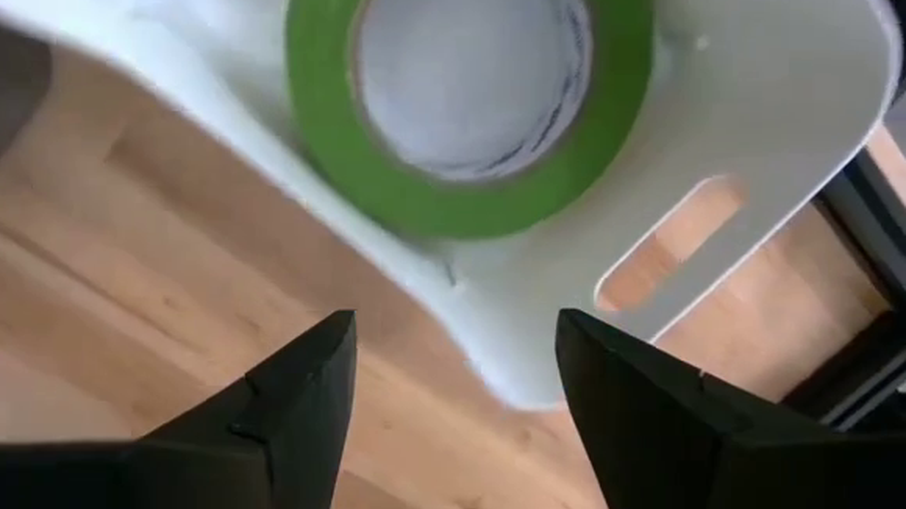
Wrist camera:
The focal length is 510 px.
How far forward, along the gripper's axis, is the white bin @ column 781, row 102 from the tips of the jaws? About 6.1 cm along the axis.
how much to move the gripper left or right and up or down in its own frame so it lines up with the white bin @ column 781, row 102 Shift 10.0 cm to the right and 4.2 cm up.
